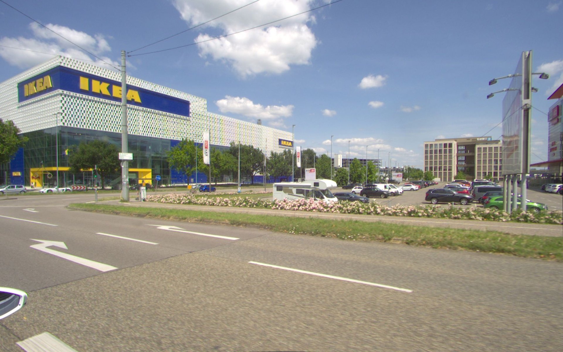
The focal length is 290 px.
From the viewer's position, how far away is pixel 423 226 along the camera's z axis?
8.65 m

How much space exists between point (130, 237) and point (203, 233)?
204 centimetres

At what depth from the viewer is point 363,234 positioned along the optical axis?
8060mm

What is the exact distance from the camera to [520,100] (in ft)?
35.8

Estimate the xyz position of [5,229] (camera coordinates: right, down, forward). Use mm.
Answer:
(-9103, 1511, 9472)

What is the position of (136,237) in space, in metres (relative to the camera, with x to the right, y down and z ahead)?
(-4.04, 1.50, 8.01)

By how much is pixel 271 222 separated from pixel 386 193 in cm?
3733

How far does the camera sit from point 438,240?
7.14 meters

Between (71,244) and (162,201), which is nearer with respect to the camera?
(71,244)

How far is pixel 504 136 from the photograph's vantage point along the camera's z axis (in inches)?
646

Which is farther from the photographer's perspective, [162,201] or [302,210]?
[162,201]

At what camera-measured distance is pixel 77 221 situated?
11.6 m

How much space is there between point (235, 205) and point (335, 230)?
9944mm

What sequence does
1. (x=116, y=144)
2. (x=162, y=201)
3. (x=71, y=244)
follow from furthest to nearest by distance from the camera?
(x=116, y=144)
(x=162, y=201)
(x=71, y=244)

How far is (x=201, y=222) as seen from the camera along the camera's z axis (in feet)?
37.5

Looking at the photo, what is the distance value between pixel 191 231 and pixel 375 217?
23.5ft

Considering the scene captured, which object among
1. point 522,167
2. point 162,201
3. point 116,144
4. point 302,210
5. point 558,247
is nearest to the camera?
point 558,247

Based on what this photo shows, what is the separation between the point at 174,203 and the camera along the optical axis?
67.3 feet

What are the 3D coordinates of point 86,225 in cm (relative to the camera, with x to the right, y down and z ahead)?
(-713, 154, 1052)

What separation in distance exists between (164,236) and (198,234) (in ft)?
3.08

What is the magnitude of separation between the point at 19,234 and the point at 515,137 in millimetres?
18351

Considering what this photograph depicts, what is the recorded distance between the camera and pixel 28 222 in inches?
443

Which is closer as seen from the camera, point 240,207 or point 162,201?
point 240,207
